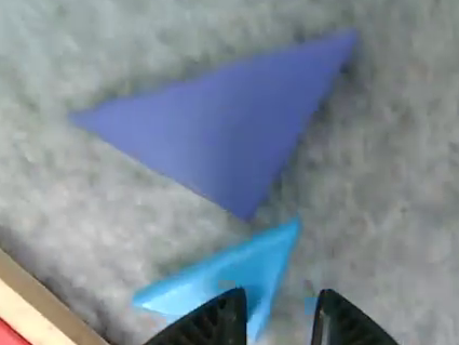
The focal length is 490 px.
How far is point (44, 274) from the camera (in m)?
0.138
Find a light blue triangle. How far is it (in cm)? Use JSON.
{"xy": [254, 265], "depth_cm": 12.5}
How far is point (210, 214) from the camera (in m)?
0.128
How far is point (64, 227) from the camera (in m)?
0.134
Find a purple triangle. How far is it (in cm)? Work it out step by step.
Position in the image: (220, 131)
Endpoints: (212, 72), (255, 210)
Span in the image = sqrt((255 - 212)**2 + (210 - 72)**2) = 145 px
Actual span ~ 3.3 cm
Depth = focal length * actual span / span in the image = 490 * 3.3 / 145 = 11.2 cm
